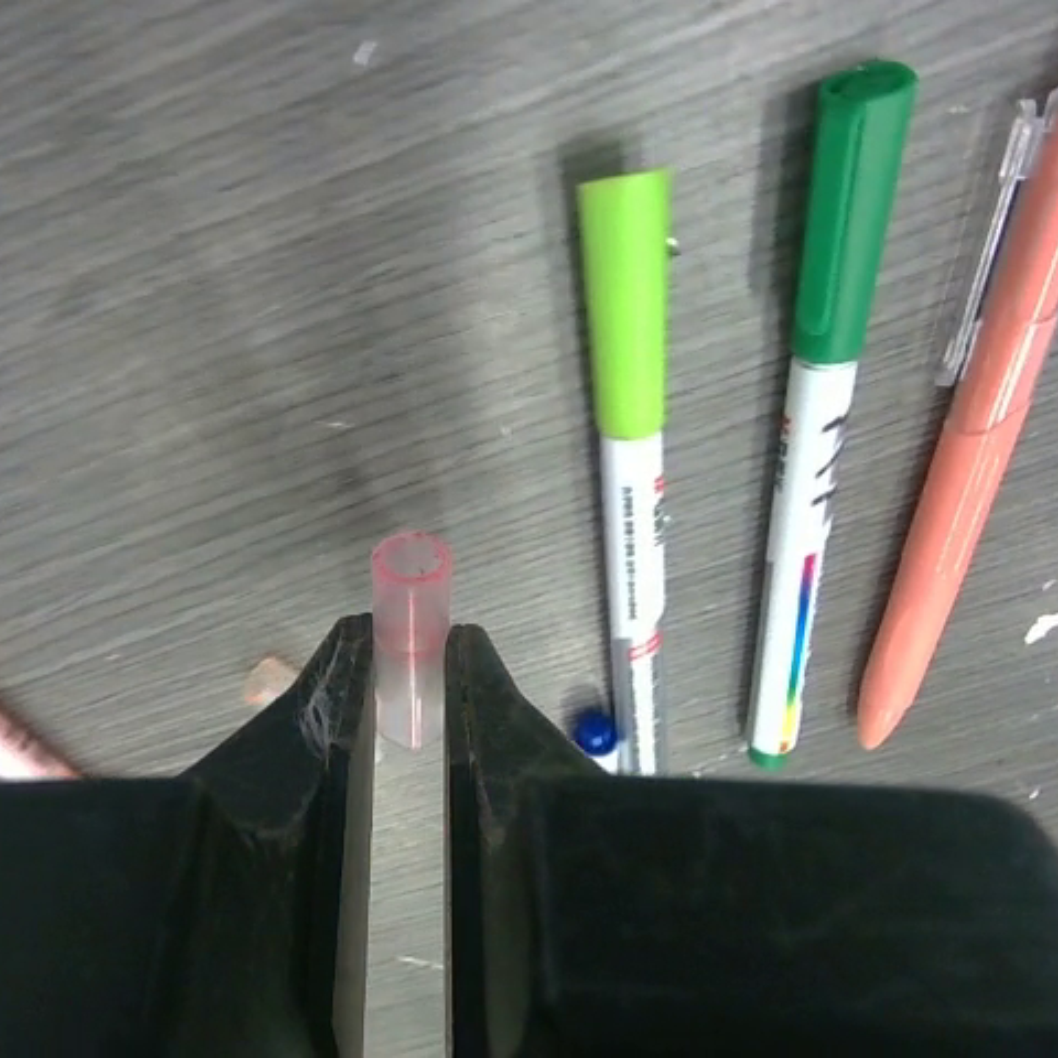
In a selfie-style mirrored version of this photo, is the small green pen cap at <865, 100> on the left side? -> yes
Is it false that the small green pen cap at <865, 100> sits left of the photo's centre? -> yes
